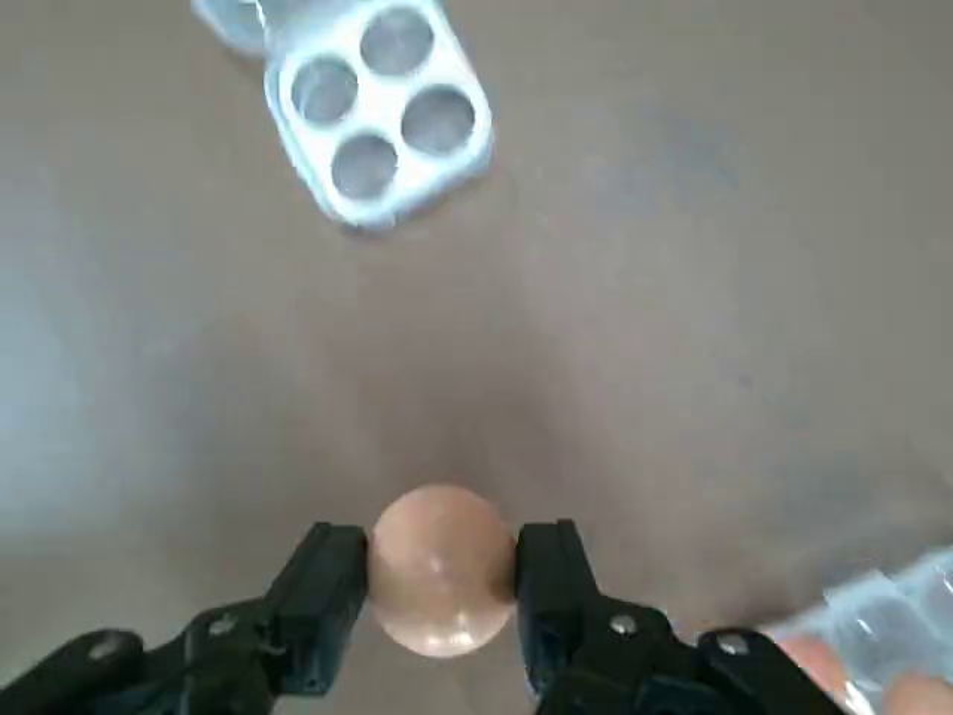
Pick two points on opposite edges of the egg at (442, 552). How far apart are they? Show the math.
Real span ≈ 3.8 cm
Opposite edges: (442, 484), (442, 657)
Span in pixels = 657 − 484 = 173 px
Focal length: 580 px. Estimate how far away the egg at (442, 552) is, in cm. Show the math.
Distance from the camera = focal length × real span ÷ span in pixels = 580 × 3.8 ÷ 173 = 12.7 cm
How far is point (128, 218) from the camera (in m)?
0.360
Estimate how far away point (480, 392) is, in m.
0.340
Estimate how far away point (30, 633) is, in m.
0.406
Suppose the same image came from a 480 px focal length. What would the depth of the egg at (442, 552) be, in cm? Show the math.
Distance from the camera = focal length × real span ÷ span in pixels = 480 × 3.8 ÷ 173 = 10.5 cm
